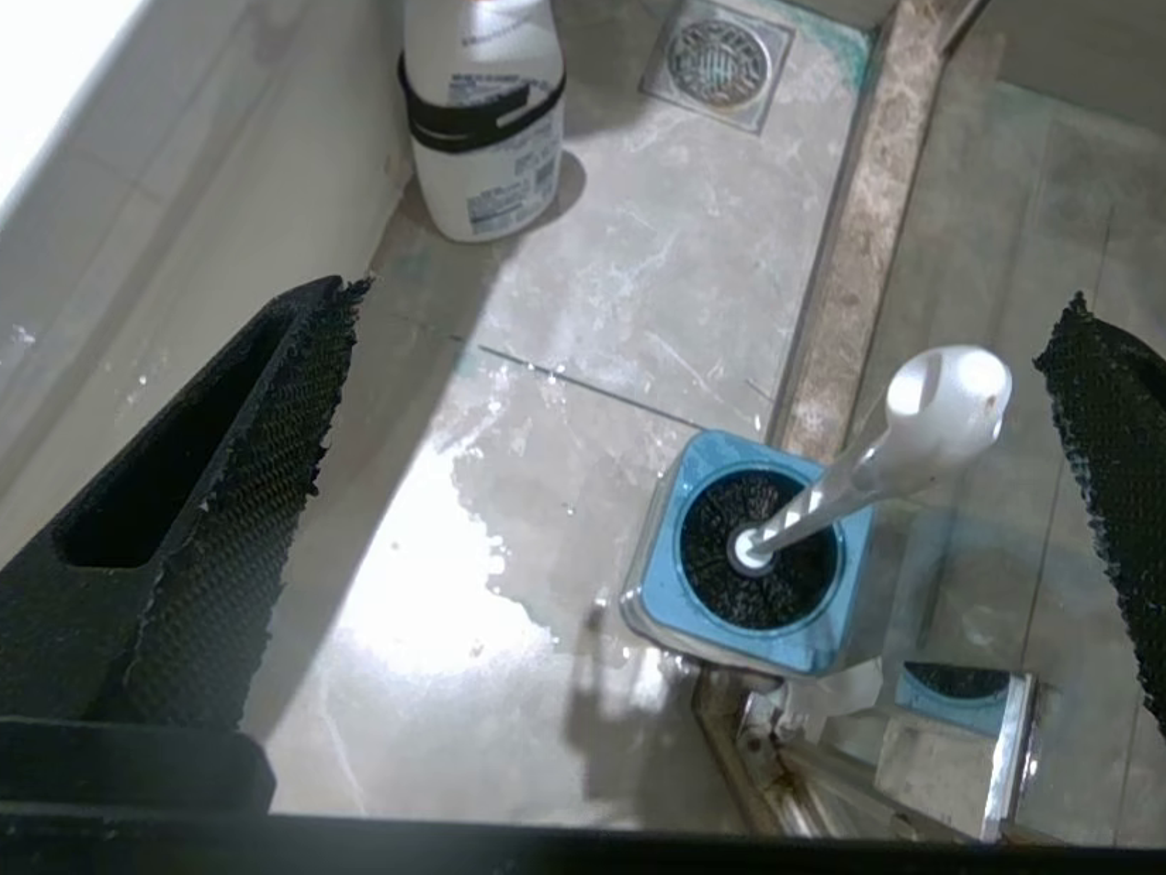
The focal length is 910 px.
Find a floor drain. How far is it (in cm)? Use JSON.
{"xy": [717, 64], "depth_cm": 71.6}
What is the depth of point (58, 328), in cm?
25.6
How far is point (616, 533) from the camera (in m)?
0.613
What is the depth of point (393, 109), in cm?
59.0
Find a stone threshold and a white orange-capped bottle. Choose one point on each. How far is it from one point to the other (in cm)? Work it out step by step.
Stone threshold: at (861, 211), depth ≈ 64.2 cm
White orange-capped bottle: at (484, 82), depth ≈ 46.8 cm
Difference across the image ≈ 24.5 cm
Depth difference = 64.2 - 46.8 = 17.4 cm
Straight-line distance = √(difference across the image² + depth difference²) = √(24.5² + 17.4²) = 30.1 cm
